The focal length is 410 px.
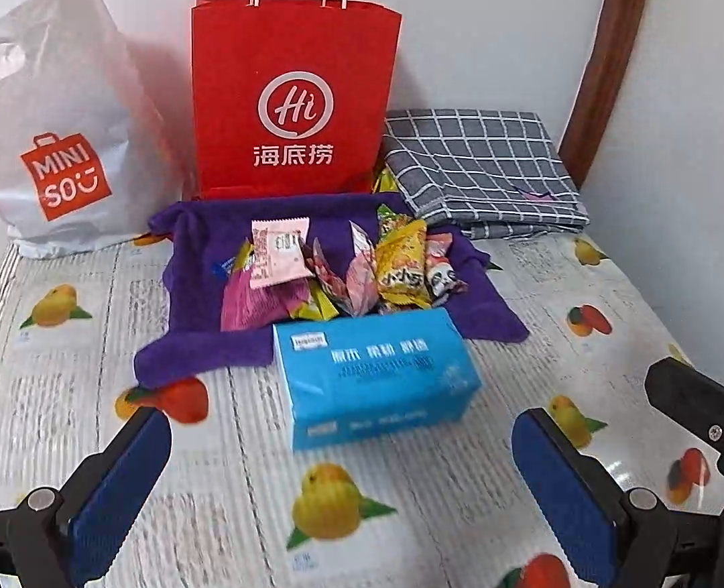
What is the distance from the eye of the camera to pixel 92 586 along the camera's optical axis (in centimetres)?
19.2

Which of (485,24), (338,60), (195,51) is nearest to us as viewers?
(195,51)

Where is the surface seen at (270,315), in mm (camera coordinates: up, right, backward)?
(-20, -83, -368)

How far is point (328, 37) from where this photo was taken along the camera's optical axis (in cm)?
37.5

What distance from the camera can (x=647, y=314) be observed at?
1.664 feet

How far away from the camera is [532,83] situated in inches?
24.88

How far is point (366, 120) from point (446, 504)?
418 mm

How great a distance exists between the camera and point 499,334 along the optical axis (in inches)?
16.79

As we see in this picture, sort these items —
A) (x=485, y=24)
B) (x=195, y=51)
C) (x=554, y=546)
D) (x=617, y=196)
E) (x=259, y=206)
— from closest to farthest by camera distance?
(x=554, y=546)
(x=195, y=51)
(x=259, y=206)
(x=485, y=24)
(x=617, y=196)

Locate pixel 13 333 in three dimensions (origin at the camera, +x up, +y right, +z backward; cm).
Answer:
(-4.3, -37.0, -32.0)

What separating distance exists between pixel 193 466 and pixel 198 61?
1.254ft

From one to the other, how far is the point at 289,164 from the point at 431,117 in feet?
0.87

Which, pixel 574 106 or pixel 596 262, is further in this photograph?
pixel 574 106

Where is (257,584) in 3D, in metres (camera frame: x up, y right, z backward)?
(-0.202, -0.070, -0.228)

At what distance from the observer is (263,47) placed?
362mm

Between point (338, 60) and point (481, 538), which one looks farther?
point (338, 60)

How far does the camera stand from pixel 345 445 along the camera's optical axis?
32.3 centimetres

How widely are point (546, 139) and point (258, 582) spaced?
30.05 inches

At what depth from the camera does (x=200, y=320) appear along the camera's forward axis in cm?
36.0

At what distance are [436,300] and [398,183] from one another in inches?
7.40

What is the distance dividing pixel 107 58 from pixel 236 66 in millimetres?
137

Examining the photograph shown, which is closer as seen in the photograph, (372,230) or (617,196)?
(372,230)

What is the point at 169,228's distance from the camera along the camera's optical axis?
0.45 meters
